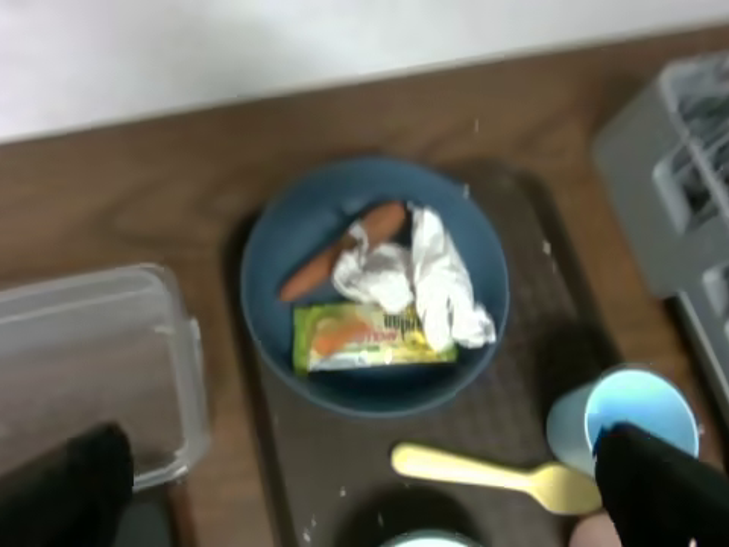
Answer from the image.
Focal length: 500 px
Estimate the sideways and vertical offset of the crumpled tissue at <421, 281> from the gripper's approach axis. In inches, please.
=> right 1.7 and down 3.7
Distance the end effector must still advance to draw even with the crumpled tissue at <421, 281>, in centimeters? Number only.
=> 25.6
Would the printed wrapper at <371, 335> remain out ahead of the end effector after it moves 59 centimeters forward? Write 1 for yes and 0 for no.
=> 0
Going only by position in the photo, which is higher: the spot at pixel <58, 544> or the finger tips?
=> the finger tips
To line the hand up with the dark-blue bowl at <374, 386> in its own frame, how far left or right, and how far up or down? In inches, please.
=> right 0.4 and down 7.0
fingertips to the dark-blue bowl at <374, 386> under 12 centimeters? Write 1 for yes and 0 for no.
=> 0
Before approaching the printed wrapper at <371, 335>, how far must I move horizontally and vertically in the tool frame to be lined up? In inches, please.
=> right 0.3 and down 5.4
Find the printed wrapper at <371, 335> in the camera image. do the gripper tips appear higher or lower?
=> lower
